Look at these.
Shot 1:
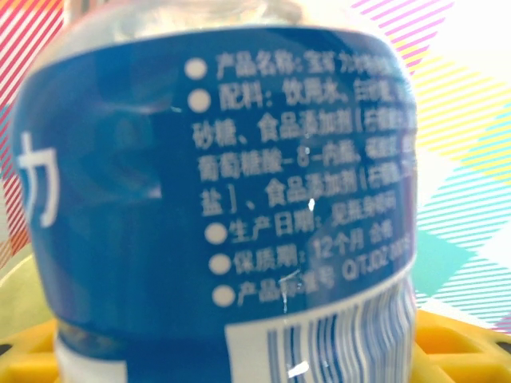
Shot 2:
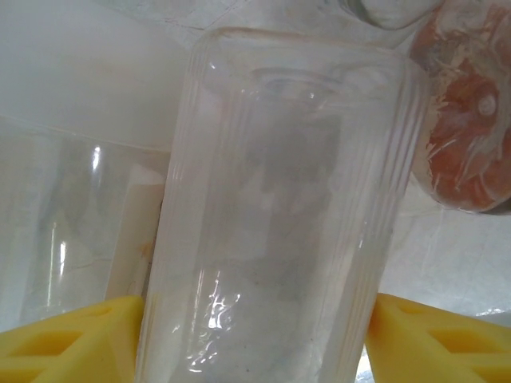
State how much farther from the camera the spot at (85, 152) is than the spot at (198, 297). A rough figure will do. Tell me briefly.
By about 55 millimetres.

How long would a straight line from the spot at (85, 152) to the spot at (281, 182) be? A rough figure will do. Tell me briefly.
~101 millimetres

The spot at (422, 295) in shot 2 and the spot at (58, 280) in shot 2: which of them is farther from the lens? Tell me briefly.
I'd go with the spot at (58, 280) in shot 2.

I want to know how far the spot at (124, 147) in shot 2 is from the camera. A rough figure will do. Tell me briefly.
The spot at (124, 147) in shot 2 sits about 134 millimetres away.

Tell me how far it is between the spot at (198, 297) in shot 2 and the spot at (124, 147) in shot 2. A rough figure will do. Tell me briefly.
Somewhere around 81 millimetres.

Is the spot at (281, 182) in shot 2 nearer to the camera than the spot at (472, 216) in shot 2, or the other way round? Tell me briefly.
The spot at (281, 182) in shot 2 is in front.

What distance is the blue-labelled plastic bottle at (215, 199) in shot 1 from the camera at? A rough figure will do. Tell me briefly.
About 54 millimetres.

